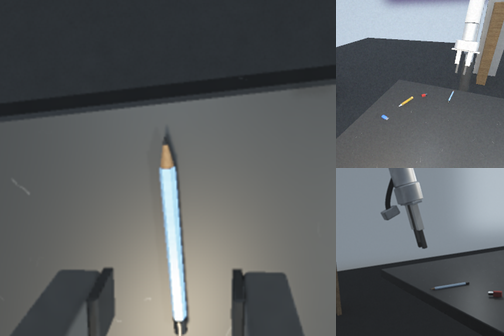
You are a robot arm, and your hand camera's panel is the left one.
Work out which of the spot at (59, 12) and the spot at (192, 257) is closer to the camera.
the spot at (192, 257)

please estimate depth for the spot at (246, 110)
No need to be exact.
around 204 millimetres

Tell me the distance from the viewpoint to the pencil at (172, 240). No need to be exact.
around 231 millimetres

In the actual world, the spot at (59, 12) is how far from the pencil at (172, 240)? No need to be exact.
around 850 millimetres

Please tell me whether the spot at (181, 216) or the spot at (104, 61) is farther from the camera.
the spot at (104, 61)

